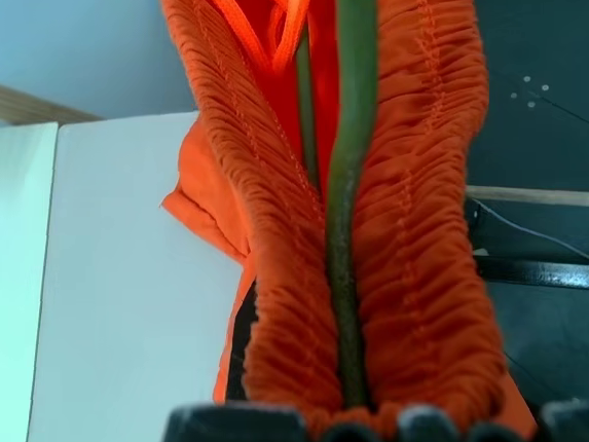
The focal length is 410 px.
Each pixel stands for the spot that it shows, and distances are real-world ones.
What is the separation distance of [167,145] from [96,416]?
0.900 ft

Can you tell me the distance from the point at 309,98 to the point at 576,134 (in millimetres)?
1041

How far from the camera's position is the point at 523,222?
956 millimetres

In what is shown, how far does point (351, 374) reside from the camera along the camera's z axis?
0.09 metres

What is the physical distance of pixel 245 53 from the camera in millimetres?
147

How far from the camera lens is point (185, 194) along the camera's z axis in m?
0.33

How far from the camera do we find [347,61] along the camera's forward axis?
9.6cm

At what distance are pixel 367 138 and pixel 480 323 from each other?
0.164ft

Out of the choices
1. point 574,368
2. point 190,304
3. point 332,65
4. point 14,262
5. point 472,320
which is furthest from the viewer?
point 574,368

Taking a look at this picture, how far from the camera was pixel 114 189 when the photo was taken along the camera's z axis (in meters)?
0.42

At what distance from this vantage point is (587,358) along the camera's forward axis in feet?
2.85

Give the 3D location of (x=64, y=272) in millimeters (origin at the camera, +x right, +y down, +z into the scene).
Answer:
(-254, 57, 440)

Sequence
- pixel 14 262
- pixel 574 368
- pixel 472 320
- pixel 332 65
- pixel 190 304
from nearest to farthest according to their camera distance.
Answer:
pixel 472 320 < pixel 332 65 < pixel 190 304 < pixel 14 262 < pixel 574 368

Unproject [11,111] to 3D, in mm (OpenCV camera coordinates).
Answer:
(-364, -141, 509)

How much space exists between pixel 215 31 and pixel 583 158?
105.5cm

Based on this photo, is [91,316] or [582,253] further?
[582,253]

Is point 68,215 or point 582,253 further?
point 582,253

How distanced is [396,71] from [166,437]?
109mm

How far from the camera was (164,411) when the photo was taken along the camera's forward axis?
0.35 m

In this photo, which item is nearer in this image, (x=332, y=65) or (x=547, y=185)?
(x=332, y=65)

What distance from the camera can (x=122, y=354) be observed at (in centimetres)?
38.3

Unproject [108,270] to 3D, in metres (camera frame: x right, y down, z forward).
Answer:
(-0.189, 0.051, 0.407)

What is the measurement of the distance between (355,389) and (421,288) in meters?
0.03
